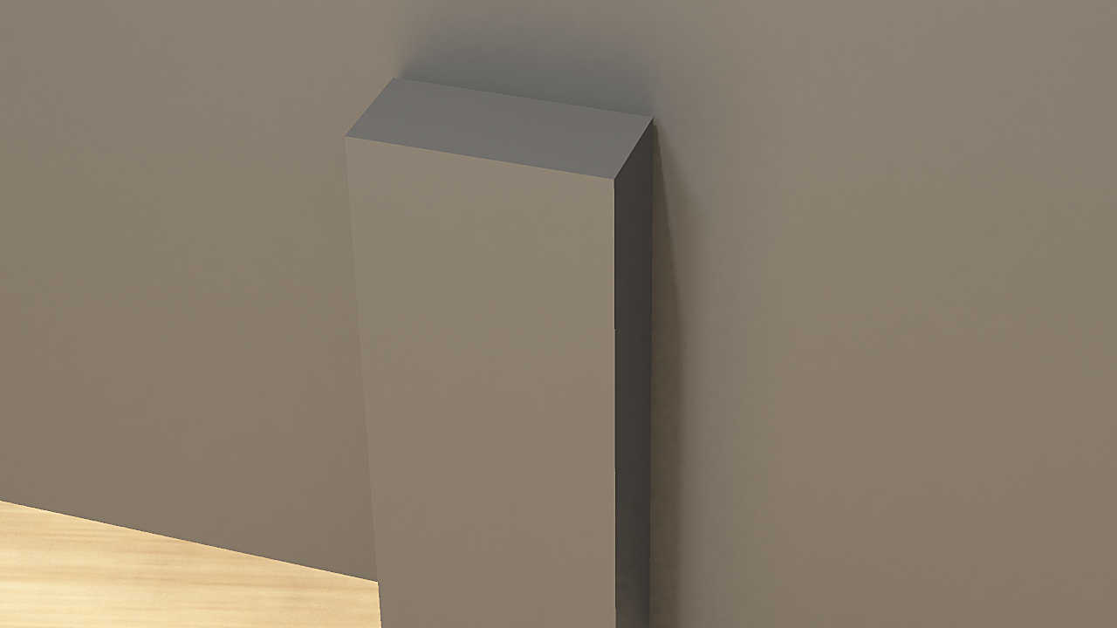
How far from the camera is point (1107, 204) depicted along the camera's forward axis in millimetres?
453

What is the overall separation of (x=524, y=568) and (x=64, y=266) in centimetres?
12.8

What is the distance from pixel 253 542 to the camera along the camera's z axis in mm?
577

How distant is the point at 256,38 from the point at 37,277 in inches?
3.69

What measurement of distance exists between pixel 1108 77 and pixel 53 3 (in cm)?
21.9

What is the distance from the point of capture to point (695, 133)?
1.556 ft

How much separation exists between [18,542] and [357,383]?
31.0cm

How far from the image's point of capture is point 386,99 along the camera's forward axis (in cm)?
48.1

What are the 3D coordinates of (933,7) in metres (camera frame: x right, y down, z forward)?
(0.069, -0.056, 0.443)

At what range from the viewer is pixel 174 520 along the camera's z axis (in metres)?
0.582

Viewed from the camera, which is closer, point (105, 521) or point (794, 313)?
point (794, 313)

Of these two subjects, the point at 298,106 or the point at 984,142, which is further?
the point at 298,106

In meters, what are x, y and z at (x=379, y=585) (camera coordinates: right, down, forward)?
(-0.040, 0.060, 0.533)

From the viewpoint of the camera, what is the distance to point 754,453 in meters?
0.512

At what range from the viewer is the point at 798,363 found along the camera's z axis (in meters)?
0.496

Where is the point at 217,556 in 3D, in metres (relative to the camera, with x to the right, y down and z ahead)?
(-0.113, 0.080, 0.802)

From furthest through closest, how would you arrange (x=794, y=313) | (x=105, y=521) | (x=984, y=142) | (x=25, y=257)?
(x=105, y=521) → (x=25, y=257) → (x=794, y=313) → (x=984, y=142)

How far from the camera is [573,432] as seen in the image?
0.491 m

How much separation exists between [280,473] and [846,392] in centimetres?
14.2

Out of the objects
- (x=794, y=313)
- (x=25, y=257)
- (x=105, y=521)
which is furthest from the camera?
(x=105, y=521)

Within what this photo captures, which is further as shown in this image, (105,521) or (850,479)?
(105,521)

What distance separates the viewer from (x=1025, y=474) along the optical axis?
49.2cm

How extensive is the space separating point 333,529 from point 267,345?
0.051 m
